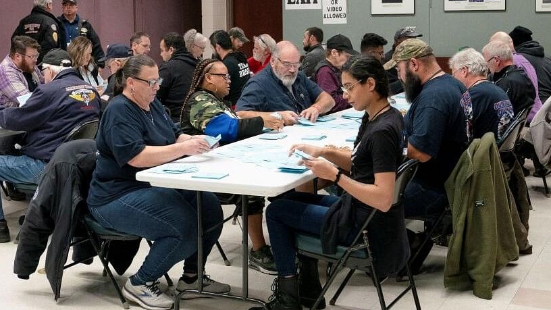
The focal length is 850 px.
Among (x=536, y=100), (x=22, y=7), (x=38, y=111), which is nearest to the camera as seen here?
(x=38, y=111)

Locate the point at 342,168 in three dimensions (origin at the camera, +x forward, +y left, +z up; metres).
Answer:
(4.12, -0.32, -0.07)

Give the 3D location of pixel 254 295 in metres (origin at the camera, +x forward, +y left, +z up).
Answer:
(4.48, 0.11, -0.74)

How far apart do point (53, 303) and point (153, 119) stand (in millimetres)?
1079

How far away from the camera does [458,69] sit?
5.28 meters

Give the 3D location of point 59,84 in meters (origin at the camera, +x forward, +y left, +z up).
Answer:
(5.34, 1.37, 0.45)

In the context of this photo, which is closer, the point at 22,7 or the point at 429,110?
the point at 429,110

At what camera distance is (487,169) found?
4321 mm

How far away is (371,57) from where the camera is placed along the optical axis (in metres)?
3.82

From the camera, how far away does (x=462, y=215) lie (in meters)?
4.39

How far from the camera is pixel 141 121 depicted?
4139mm

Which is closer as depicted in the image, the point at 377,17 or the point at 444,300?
the point at 444,300

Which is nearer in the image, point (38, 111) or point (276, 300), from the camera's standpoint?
point (276, 300)

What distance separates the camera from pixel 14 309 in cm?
421

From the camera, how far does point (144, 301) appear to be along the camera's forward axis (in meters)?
4.23

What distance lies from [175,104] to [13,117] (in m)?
1.87

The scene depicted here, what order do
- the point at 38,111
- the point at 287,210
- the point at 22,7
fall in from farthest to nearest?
the point at 22,7 > the point at 38,111 > the point at 287,210

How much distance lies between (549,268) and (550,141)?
2030 millimetres

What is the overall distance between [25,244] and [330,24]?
881cm

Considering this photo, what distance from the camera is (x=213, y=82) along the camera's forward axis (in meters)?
4.64

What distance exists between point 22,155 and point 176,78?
169 centimetres

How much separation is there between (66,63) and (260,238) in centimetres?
188

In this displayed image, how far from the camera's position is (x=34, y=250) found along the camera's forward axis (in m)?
4.33
